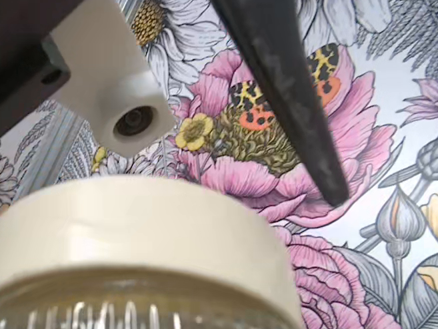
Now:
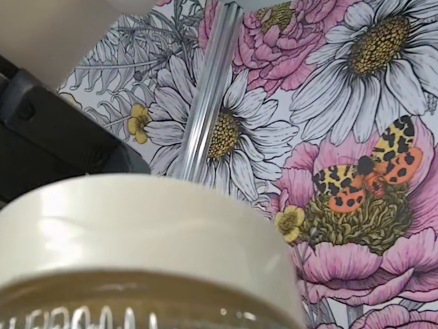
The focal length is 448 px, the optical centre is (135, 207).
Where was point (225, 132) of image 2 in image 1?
[147, 21]
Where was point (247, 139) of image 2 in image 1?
[170, 35]
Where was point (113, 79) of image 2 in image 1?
out of view
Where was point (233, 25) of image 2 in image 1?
out of view
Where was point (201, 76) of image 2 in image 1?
out of view
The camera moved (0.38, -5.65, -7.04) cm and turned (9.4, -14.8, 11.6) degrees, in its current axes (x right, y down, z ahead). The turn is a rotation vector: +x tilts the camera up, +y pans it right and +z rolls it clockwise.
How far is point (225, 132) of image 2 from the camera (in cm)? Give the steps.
Same point in image 1: (147, 21)
Lens distortion: small, but non-square pixels can throw off triangulation
Depth ≈ 87.1 cm
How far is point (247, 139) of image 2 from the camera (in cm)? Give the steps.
Same point in image 1: (170, 35)
Lens distortion: small, but non-square pixels can throw off triangulation
Depth ≈ 82.7 cm
